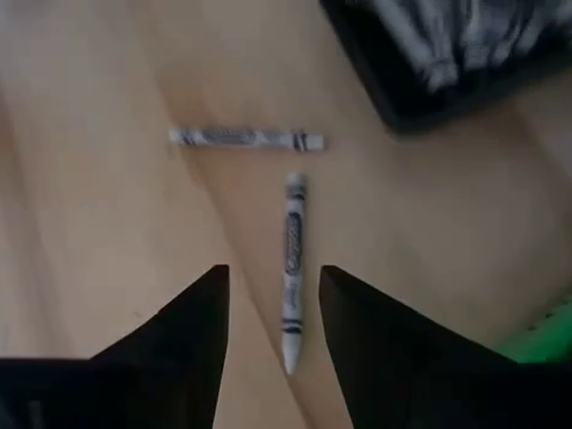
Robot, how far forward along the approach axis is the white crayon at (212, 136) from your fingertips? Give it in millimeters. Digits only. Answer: 107
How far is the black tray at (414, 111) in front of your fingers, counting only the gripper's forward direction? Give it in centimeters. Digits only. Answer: 2.9
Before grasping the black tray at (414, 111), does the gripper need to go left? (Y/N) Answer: N
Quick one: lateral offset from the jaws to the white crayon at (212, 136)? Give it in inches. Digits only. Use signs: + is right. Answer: -1.0
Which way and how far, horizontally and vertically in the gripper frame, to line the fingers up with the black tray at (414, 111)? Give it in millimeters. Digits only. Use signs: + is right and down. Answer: (44, -46)
